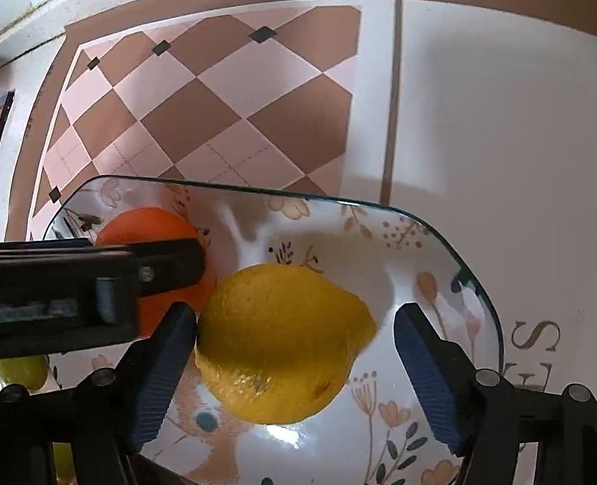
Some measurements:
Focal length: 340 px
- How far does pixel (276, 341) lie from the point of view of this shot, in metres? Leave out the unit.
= 0.102
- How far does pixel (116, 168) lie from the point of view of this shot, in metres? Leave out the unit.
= 0.208
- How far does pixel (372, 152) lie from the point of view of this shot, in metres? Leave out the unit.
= 0.162
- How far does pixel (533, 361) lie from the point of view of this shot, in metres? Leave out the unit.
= 0.132
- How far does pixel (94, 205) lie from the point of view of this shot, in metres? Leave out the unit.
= 0.186
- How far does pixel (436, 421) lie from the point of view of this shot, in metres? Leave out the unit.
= 0.077
